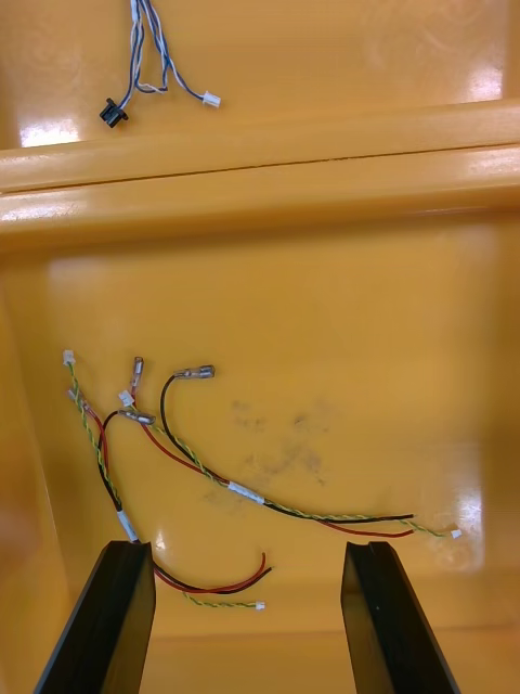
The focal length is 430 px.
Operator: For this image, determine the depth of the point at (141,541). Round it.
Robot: 11 inches.
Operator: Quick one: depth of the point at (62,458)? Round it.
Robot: 10 inches.
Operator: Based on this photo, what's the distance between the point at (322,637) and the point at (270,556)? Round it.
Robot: 3 inches.
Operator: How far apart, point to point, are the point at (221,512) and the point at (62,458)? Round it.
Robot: 4 inches.
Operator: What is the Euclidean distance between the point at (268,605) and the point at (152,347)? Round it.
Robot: 7 inches.
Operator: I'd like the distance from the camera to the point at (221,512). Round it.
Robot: 10 inches.
